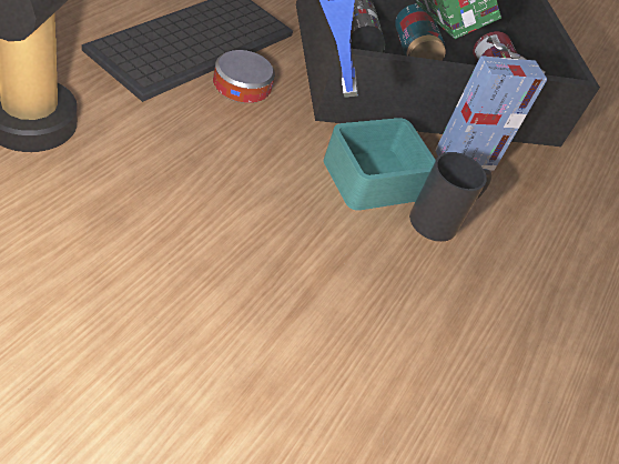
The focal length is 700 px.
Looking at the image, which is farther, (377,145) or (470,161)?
(377,145)

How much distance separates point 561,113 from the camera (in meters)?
1.035

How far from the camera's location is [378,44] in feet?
3.519

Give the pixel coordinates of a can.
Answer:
[243,77]

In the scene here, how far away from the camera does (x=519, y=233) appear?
94.0 cm

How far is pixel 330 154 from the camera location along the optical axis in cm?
92.2

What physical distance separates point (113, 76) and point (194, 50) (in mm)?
126

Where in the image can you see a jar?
(419, 33)

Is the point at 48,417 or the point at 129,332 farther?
the point at 129,332

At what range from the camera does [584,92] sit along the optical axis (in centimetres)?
100.7

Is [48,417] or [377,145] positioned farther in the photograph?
[377,145]

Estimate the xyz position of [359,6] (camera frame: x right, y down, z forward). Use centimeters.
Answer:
(8.2, -36.5, 111.6)

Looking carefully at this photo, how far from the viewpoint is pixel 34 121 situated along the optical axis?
0.823m

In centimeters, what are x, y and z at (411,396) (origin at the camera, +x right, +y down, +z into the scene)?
(10.6, 17.1, 74.1)

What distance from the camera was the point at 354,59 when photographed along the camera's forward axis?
3.014ft

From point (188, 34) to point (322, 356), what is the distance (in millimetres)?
547

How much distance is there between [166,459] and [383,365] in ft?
0.798

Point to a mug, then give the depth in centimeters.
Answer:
(447, 200), 84.1 centimeters

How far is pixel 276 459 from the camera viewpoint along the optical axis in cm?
66.6

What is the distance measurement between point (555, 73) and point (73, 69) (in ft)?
2.374
